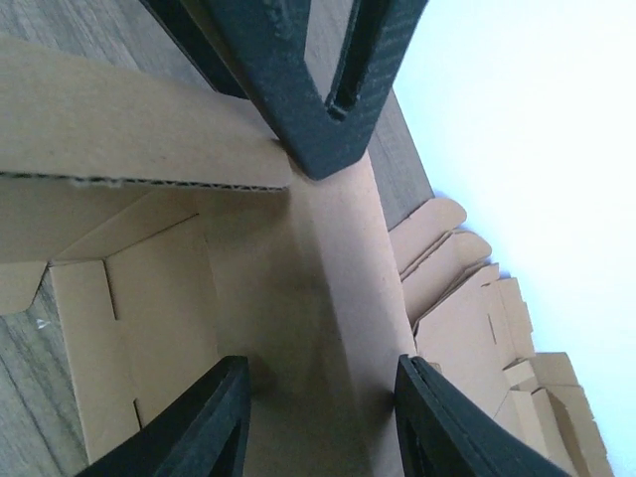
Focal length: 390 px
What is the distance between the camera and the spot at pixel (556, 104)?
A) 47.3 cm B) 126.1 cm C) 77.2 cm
A) 47.3 cm
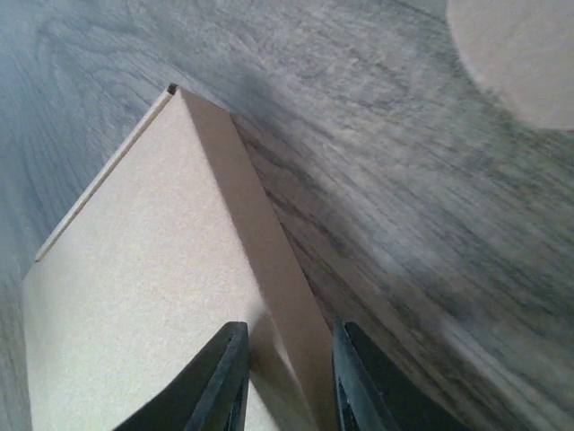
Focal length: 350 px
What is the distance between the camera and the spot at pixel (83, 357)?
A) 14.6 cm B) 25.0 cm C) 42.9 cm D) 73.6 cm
A) 14.6 cm
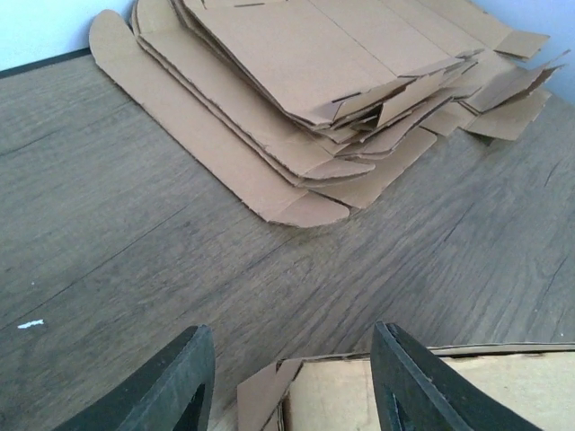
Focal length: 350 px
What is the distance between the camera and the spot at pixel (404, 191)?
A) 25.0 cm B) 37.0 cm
B) 37.0 cm
